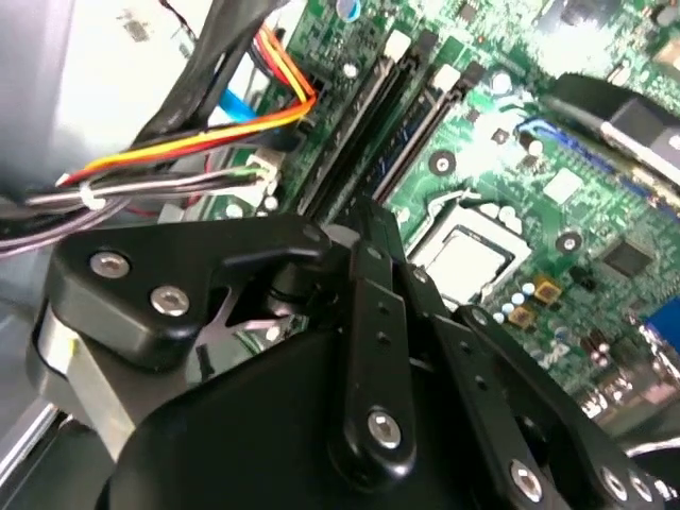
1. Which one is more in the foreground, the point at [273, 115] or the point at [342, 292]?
the point at [342, 292]
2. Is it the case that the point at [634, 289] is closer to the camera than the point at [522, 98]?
No.
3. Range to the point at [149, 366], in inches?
2.8 inches.
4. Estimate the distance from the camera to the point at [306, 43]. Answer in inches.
6.4 inches, roughly.
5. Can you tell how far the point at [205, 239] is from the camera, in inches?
I'd estimate 3.7 inches.
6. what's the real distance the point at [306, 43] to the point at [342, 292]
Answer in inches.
Close to 4.2 inches.
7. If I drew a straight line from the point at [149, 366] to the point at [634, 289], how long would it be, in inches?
9.0 inches
